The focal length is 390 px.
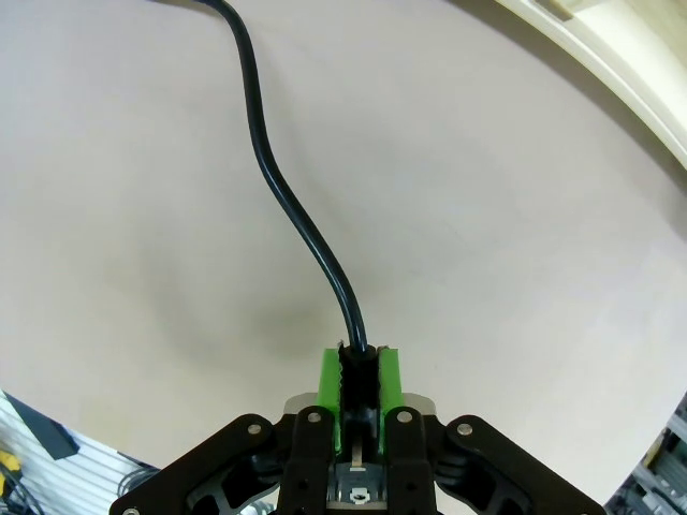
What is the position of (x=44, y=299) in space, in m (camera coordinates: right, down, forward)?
(-0.215, 0.024, 0.219)

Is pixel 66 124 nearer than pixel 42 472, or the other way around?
pixel 66 124

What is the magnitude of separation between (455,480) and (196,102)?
22.0 centimetres

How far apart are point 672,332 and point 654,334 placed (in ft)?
0.123

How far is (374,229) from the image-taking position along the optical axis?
0.764 feet

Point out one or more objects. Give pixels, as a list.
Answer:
- cable [281, 193]

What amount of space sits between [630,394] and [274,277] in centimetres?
37.1

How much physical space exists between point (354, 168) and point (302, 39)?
3.30 inches

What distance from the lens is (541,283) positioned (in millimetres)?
257

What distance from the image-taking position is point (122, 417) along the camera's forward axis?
25.1cm

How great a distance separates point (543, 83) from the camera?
217 millimetres

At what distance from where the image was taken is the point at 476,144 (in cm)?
22.5

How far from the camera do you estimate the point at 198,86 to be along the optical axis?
197 millimetres

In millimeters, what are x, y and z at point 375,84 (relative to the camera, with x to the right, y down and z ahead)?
(18, -106, 209)

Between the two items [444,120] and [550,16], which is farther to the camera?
[444,120]

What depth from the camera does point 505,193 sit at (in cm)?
23.6

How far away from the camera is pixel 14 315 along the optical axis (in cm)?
21.8

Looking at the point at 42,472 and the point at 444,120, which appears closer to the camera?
the point at 444,120
